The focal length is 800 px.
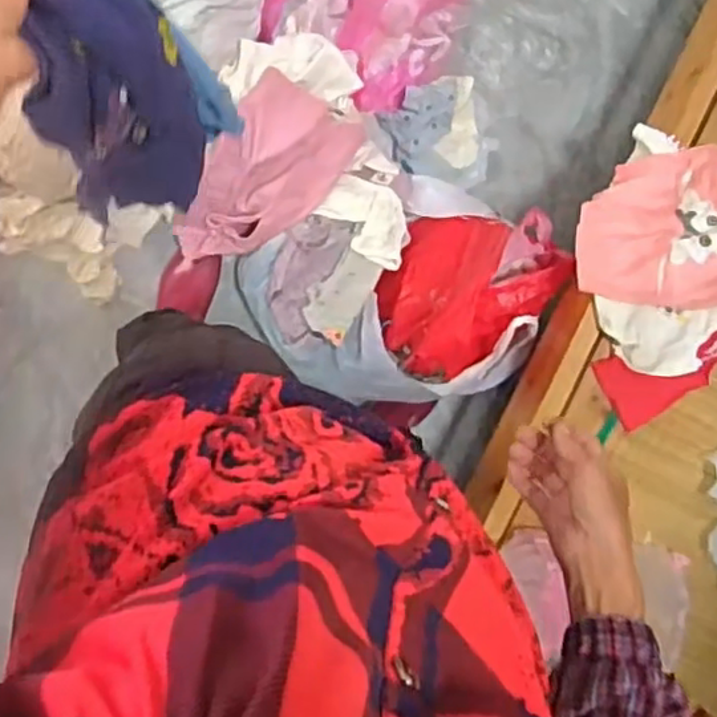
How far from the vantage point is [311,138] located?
1.057 metres

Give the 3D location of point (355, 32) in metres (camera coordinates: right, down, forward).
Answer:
(-0.006, -0.483, 1.092)

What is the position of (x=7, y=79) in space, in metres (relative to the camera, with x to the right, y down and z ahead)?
(-0.205, -0.165, 0.437)

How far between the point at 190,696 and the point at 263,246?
0.926m

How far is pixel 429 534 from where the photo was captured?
435 mm

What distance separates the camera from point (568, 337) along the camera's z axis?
1.058 metres

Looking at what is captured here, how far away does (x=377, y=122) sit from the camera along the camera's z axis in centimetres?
120.0

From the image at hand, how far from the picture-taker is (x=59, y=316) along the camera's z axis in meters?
1.186

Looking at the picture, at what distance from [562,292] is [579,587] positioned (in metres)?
0.604

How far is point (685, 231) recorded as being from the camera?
1024 millimetres

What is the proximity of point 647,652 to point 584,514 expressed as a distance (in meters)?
0.093

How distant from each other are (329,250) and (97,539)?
72.9 centimetres

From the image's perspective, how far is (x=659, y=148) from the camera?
3.259 feet

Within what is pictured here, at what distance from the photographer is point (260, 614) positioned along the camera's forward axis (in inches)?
11.61

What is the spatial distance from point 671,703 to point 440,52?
2.961ft

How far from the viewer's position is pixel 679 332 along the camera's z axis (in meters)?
1.048

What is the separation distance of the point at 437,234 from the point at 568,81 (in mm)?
368

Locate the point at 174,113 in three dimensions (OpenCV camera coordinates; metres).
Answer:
(-0.149, -0.202, 0.613)
